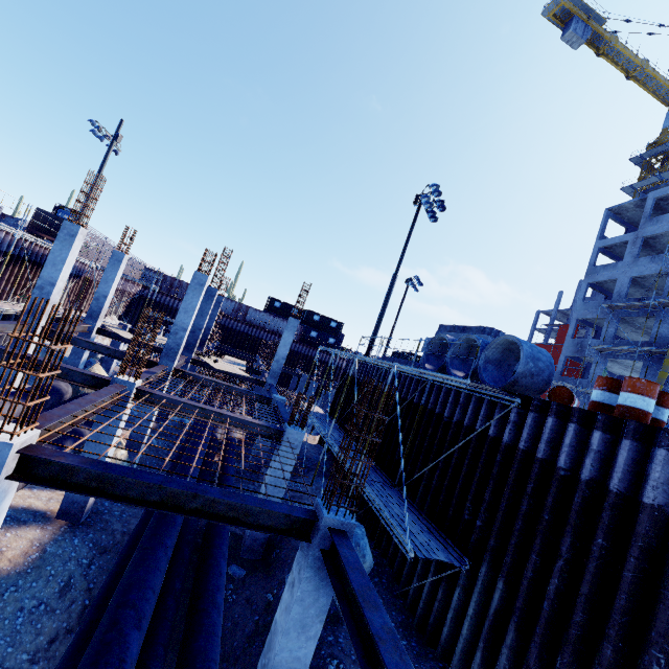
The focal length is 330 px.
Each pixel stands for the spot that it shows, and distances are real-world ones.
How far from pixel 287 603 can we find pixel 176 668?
203 centimetres

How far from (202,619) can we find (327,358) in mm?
40253

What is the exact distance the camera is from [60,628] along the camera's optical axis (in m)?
6.80

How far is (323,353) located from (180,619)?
38.4 metres

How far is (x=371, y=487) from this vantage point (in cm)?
1055

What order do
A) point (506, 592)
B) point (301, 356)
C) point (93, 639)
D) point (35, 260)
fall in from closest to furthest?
point (93, 639) → point (506, 592) → point (35, 260) → point (301, 356)

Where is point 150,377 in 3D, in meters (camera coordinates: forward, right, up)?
(12.00, -6.62, -1.56)

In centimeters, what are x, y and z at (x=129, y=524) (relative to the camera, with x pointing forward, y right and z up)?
(962, -591, -546)

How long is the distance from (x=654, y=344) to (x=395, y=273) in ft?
76.6

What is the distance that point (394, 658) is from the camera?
3.31 meters

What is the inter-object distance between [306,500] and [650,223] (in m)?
38.9

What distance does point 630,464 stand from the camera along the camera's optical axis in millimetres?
5660

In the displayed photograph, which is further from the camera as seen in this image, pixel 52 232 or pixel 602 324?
pixel 602 324

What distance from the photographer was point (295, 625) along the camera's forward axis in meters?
5.32

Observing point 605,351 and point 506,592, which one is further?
point 605,351

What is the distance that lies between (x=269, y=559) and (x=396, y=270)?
16.8 meters

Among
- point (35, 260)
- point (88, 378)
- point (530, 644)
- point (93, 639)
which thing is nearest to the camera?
point (93, 639)

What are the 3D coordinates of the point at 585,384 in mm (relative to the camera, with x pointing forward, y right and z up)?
(31203, 23451, -4632)

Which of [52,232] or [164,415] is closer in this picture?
[164,415]

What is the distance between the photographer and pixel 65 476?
4723 mm

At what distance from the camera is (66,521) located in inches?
346

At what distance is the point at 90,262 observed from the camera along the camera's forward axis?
78.0ft

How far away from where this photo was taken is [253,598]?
29.0 ft
